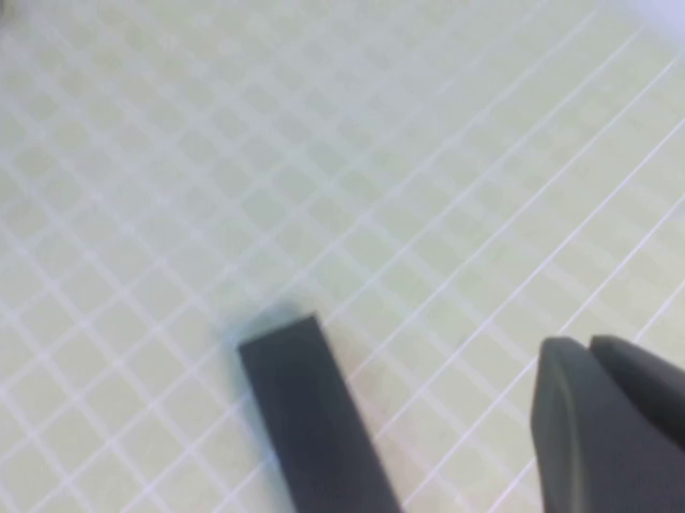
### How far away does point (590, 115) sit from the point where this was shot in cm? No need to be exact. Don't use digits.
sixty-six centimetres

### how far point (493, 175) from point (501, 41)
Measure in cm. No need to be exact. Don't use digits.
seventeen centimetres

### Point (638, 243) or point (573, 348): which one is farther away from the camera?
point (638, 243)

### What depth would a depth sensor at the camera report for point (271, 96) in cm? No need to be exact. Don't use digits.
sixty-seven centimetres

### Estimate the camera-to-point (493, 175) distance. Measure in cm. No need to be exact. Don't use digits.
sixty-three centimetres

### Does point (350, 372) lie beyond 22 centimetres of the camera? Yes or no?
yes

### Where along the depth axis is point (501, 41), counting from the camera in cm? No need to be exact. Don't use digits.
seventy centimetres

